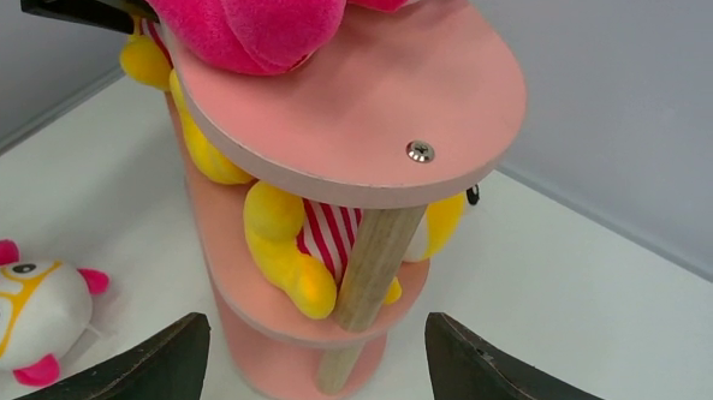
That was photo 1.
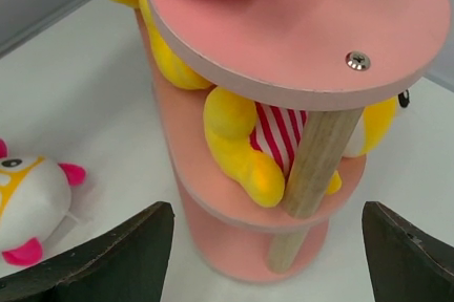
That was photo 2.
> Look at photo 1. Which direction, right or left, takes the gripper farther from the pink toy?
right
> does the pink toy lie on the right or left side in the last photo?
left
